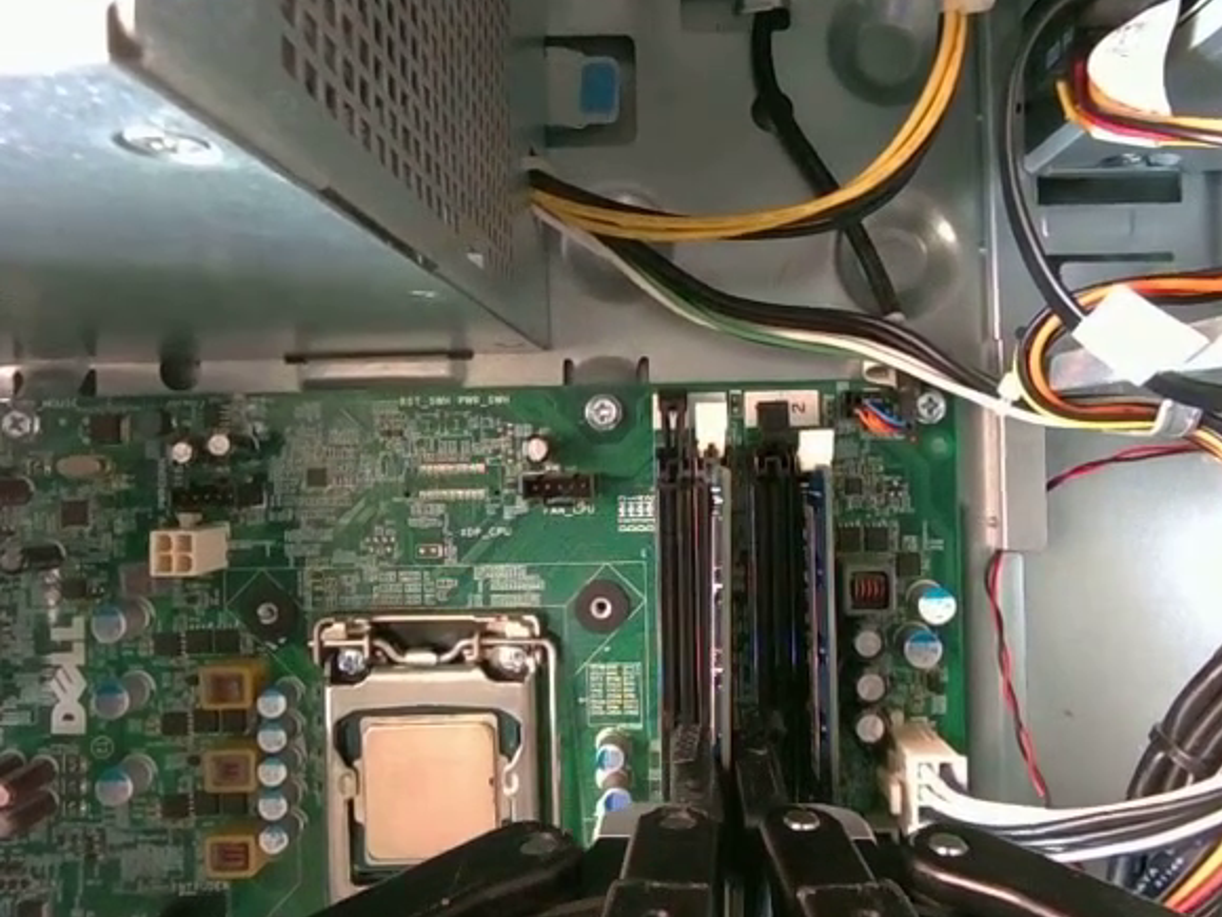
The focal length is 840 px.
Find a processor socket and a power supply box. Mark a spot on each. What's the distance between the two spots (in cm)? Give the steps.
Processor socket: at (432, 783), depth ≈ 18.0 cm
Power supply box: at (319, 108), depth ≈ 7.1 cm
Gap across the image ≈ 10.6 cm
Depth gap = 18.0 - 7.1 = 10.9 cm
Straight-line distance = √(gap across the image² + depth gap²) = √(10.6² + 10.9²) = 15.2 cm
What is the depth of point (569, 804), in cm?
18.4
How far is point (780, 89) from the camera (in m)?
0.20
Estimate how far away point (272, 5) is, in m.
0.06
